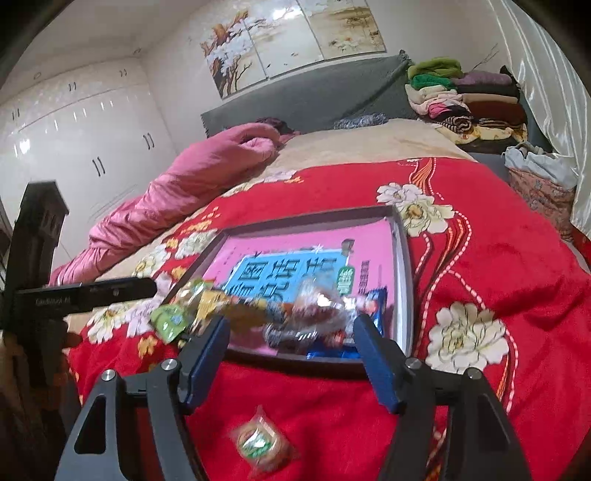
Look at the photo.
Between the surface at <154, 344> and the surface at <425, 352>, the lens is nearest to the surface at <425, 352>.
Relative to the camera, the surface at <122, 175> is deeper than the surface at <240, 406> by 1725 millimeters.
The surface at <273, 315> is at a depth of 202 millimeters.
